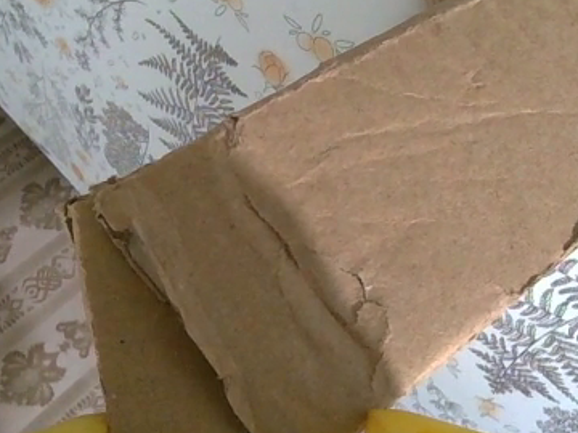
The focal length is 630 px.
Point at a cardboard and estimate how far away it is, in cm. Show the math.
Position in the image: (333, 239)
Opposite edges: (334, 59), (480, 329)
Apparent span = sqrt((480 - 334)^2 + (329 - 59)^2) = 307 px
True span ≈ 5.3 cm
Depth = focal length * true span / apparent span = 630 * 5.3 / 307 = 10.9 cm
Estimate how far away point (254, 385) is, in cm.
9.0
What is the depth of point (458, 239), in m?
0.106
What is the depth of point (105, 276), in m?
0.093
